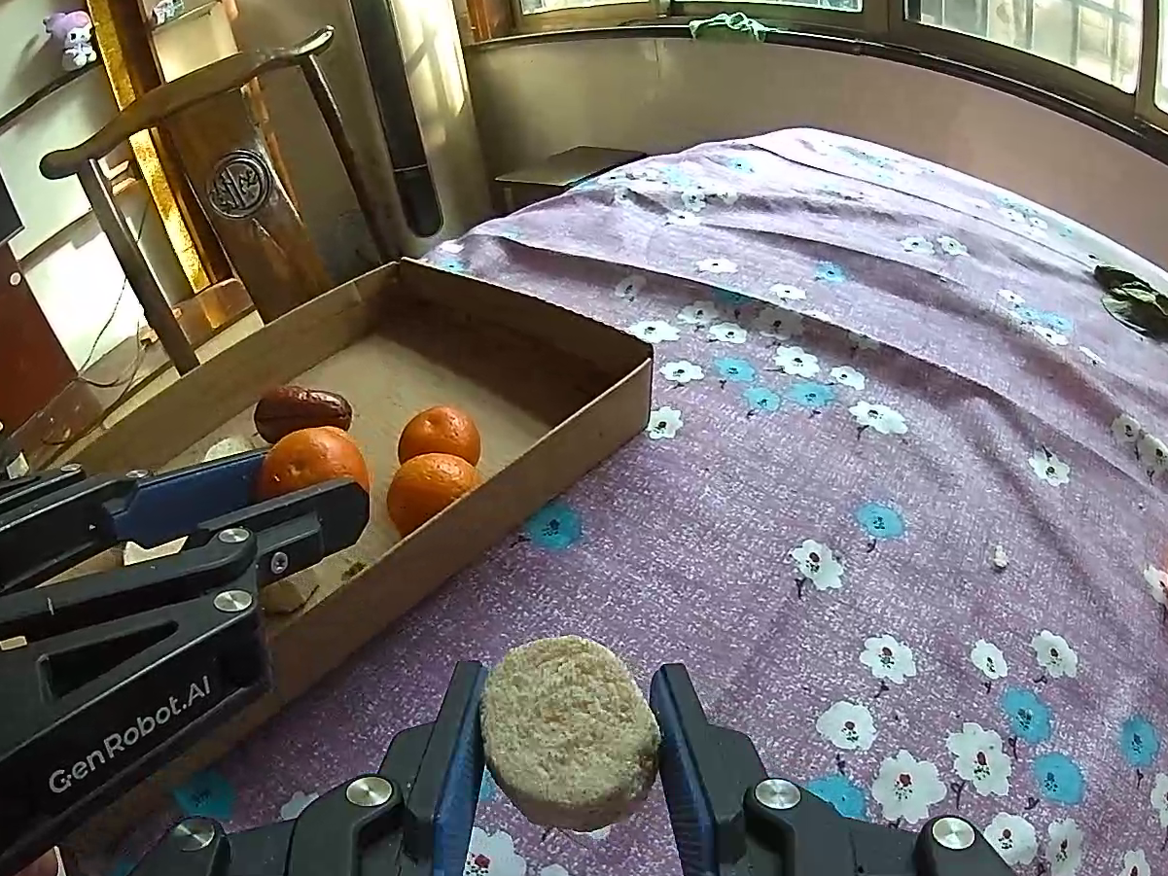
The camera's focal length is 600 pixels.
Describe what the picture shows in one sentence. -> A gripper holds a round beige piece above a purple flowered cloth, while another gripper reaches over a shallow box containing oranges and a dark reddish-brown item, with a wooden chair and windows behind.
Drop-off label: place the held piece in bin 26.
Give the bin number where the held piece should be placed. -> Bin 26
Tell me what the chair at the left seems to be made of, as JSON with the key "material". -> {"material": "wood"}
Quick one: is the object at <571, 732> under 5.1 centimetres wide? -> yes
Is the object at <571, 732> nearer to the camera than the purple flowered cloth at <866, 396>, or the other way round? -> the object at <571, 732>
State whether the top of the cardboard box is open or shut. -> Open
